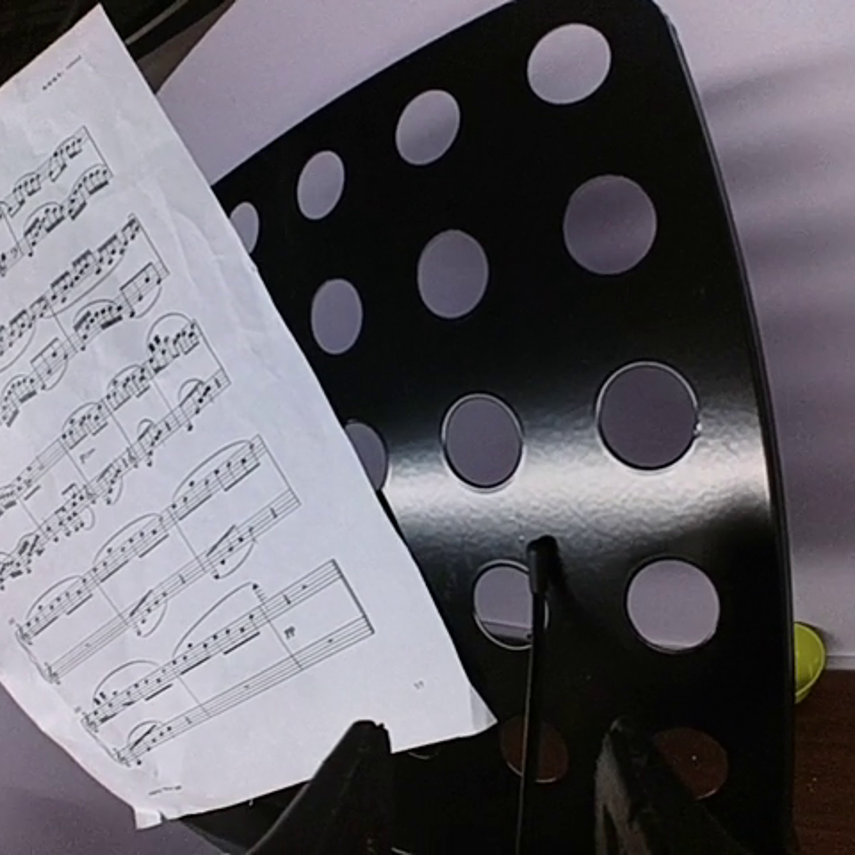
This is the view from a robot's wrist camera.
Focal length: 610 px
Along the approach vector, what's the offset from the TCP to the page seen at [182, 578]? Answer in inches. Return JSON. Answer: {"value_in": 3.3}
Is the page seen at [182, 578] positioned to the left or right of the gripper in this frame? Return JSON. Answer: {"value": "left"}
